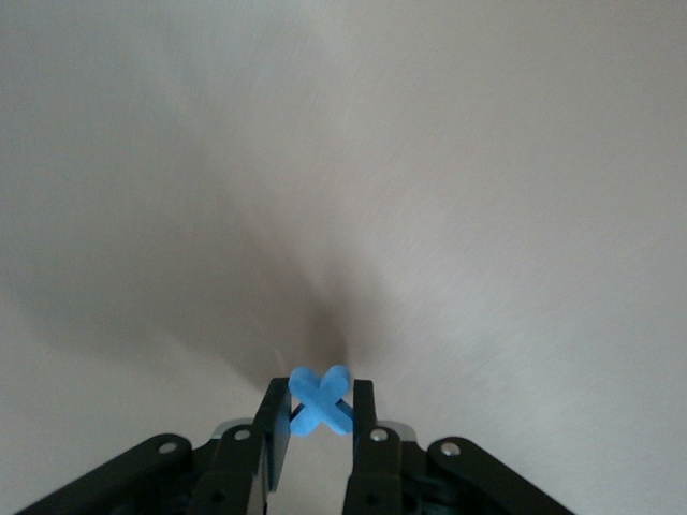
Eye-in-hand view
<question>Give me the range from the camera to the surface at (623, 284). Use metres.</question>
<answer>Around 0.174 metres</answer>
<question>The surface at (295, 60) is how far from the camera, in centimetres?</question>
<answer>Around 15.0 centimetres</answer>
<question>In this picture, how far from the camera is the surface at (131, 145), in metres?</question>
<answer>Around 0.152 metres</answer>
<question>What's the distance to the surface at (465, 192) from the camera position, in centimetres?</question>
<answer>Around 16.2 centimetres</answer>
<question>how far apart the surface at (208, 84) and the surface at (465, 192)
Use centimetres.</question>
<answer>Around 10.4 centimetres</answer>
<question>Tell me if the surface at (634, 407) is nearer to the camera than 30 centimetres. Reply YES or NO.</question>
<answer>YES</answer>
